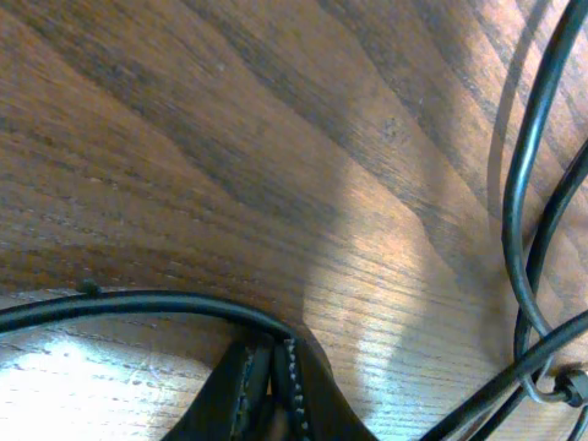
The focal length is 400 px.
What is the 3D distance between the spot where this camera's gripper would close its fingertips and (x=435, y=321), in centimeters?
6.4

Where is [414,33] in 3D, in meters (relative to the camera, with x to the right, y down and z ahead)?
(0.024, -0.037, 0.080)

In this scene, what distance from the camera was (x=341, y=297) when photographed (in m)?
0.103

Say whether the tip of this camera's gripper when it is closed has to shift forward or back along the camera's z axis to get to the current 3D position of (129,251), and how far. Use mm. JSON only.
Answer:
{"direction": "back", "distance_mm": 25}

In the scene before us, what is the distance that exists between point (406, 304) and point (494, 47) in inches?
2.75

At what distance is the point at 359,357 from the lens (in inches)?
4.70

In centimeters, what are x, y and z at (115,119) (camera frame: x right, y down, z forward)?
(-2.8, -1.6, 6.0)

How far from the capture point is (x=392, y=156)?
0.091 meters

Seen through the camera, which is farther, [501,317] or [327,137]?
[501,317]

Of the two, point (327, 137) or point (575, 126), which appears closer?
point (327, 137)

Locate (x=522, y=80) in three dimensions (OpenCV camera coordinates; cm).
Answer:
(5.6, -3.4, 10.0)

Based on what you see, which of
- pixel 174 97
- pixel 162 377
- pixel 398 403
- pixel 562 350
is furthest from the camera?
pixel 562 350

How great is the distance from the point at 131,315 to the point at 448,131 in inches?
3.20

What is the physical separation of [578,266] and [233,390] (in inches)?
6.12

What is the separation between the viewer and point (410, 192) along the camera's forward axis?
0.324 feet

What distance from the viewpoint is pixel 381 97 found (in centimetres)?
8.2

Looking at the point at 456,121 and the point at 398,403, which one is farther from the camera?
the point at 398,403

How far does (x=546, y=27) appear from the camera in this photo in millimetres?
97

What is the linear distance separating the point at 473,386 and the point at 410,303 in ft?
0.251

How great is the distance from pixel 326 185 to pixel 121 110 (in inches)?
1.69

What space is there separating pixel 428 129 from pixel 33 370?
9.6cm

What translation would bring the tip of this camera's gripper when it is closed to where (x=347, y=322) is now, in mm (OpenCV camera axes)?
(22, -6, 14)

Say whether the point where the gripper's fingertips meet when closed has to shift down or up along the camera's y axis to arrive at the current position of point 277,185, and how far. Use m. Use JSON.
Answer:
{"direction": "up", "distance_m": 0.041}

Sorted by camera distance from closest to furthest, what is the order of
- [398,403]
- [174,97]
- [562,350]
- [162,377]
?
1. [174,97]
2. [162,377]
3. [398,403]
4. [562,350]

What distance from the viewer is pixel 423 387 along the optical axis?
14.7 cm

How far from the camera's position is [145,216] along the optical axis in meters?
0.069

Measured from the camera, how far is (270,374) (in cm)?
8.8
